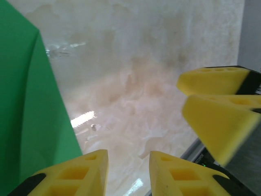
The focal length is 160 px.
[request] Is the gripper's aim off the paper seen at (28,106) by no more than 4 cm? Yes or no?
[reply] no
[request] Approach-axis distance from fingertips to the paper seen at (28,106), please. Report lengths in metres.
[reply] 0.024
